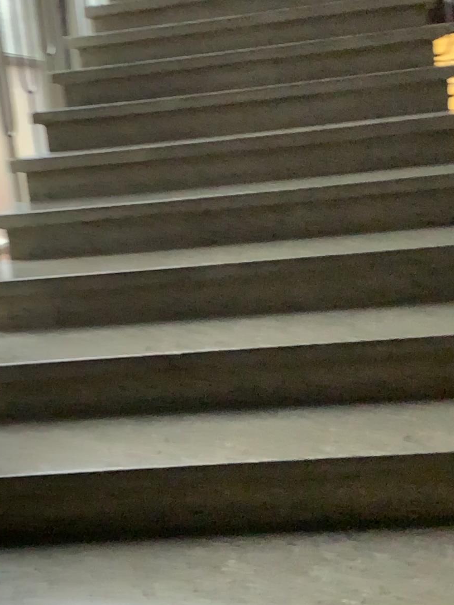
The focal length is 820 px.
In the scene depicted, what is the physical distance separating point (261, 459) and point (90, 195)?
140 centimetres

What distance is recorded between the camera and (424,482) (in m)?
1.78

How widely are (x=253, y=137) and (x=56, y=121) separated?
2.72 ft

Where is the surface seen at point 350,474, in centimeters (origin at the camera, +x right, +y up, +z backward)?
(26, -36, -178)

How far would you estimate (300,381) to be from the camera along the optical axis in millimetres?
2054

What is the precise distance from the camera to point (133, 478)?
1771mm

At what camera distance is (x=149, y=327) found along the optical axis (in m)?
2.20

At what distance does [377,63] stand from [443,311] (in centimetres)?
138

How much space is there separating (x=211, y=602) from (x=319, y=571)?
22cm

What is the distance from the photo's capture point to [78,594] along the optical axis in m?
1.58

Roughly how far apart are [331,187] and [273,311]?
1.72ft

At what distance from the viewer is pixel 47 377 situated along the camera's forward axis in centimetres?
206

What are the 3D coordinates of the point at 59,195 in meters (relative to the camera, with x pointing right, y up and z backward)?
(-0.60, 0.38, -2.90)

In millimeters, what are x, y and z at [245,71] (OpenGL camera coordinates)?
(76, 927, -3262)

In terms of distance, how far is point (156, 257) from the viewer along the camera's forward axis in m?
2.40

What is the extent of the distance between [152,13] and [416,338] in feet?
8.33

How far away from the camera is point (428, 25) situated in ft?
10.7

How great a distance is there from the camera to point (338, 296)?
2303 mm
